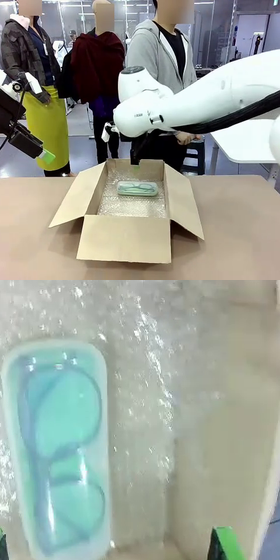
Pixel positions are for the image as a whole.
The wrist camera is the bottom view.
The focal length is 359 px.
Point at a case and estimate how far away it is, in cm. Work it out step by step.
Position in the image: (59, 454)
Edges: (12, 457), (107, 454)
Apparent span = sqrt((107 - 12)^2 + (457 - 454)^2) = 95 px
Actual span: about 5.9 cm
Distance = focal length * actual span / apparent span = 359 * 5.9 / 95 = 22.3 cm
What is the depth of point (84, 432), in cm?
21.2
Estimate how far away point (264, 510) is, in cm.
20.0
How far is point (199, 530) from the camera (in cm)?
26.1
